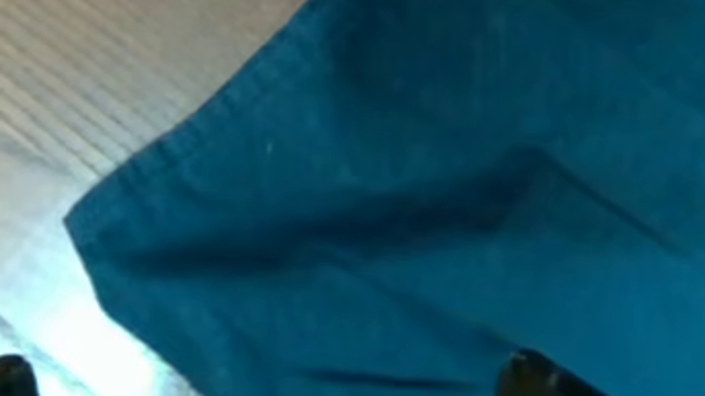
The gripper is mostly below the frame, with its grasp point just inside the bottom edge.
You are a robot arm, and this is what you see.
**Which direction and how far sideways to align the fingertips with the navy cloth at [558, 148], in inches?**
Right by 4.4 in

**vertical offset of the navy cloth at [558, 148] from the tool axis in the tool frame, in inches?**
Down by 1.5 in

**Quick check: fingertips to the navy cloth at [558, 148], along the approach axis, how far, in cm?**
15.9 cm

